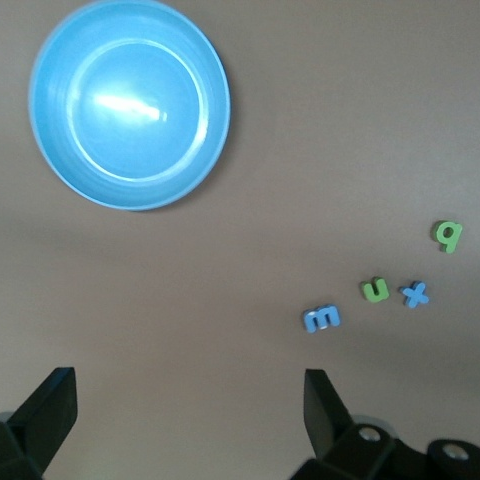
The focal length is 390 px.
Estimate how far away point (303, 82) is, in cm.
38.9
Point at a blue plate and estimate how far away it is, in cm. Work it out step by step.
Location: (129, 104)
Edges: (29, 105), (229, 105)
Apparent size = 229 - 29 = 200 px
Real size: about 19.9 cm
Depth = focal length * real size / apparent size = 390 * 19.9 / 200 = 38.8 cm
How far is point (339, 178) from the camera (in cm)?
40.6
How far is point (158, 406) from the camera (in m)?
0.470
